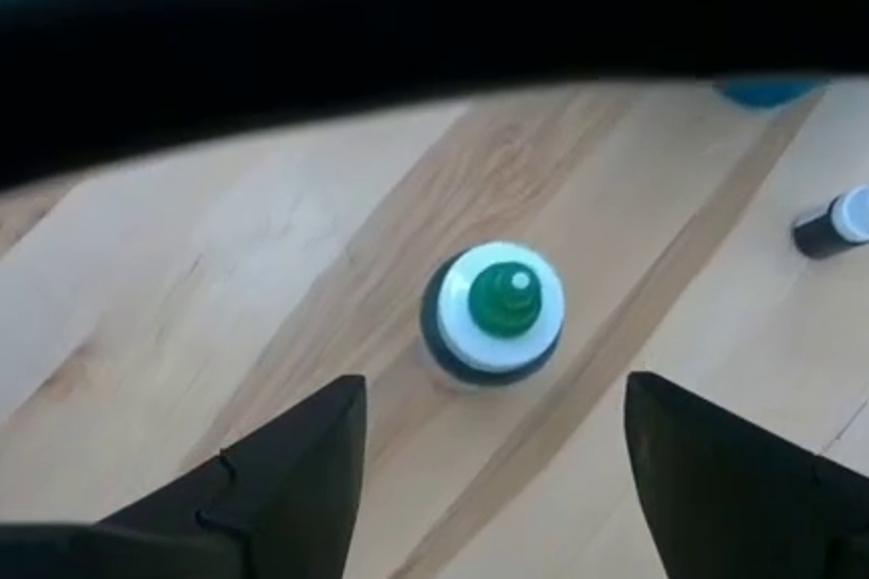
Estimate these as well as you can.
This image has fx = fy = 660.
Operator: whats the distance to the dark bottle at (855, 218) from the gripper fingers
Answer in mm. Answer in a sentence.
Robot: It measures 167 mm.
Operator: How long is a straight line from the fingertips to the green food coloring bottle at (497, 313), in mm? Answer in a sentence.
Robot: It measures 31 mm.
